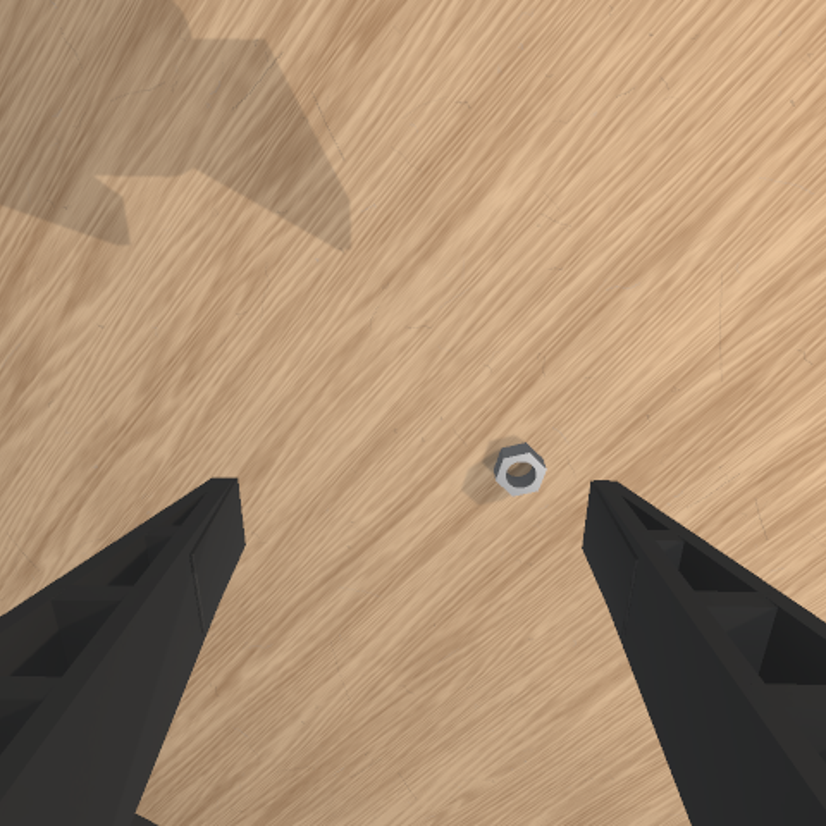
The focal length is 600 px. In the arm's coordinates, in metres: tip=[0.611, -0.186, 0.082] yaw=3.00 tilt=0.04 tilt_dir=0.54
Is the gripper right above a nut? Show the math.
Nut: at (523, 480)
Where the gripper would land: (423, 342)
Offset right in the image ≈ 0.044 m
Offset up in the image ≈ -0.061 m
Image right, in the arm's axes = (cos(yaw), sin(yaw)) = (cos(3.00), sin(3.00)) = (-0.990, 0.141)
Image up, in the arm's axes = (-sin(yaw), cos(yaw)) = (-0.141, -0.990)
Move = offset right · image right + offset up · image up = 0.044 · (-0.990, 0.141) + (-0.061) · (-0.141, -0.990) = (-0.035, 0.067) m
New position = tip + move = (0.611, -0.186) + (-0.035, 0.067) = (0.576, -0.119) m
Length of the move = √((-0.035)² + 0.067²) = 0.076 m
Lined up (within 0.02 m)? 0.076 ≥ 0.02, so no
